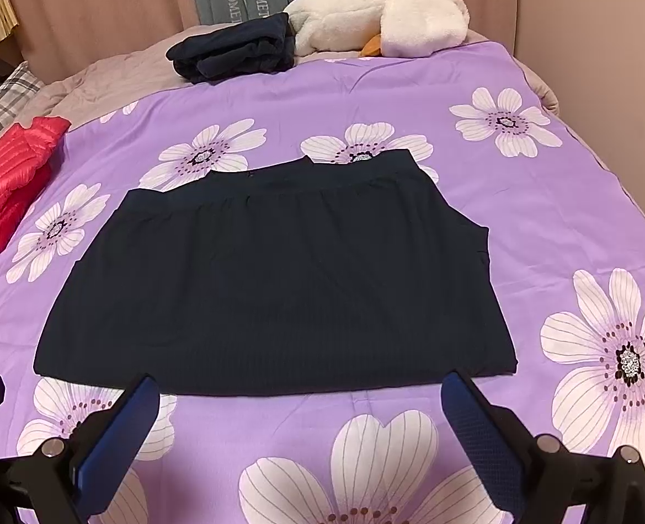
Would the spot at x=26, y=340 be farther from the viewpoint than the spot at x=407, y=479? Reply YES or NO. Answer: YES
Would the spot at x=312, y=23 be farther from the viewpoint than the spot at x=428, y=132? Reply YES or NO. Answer: YES
Tell me the distance from the viewpoint to the spot at x=417, y=405. I need it in metres. Answer: about 0.270 meters
Is it more than 0.6 meters from the camera to the spot at x=412, y=390? Reply YES or NO. Answer: NO
Compute the depth of the spot at x=326, y=372 in camera coordinates. I need it in metres. Answer: about 0.291 meters
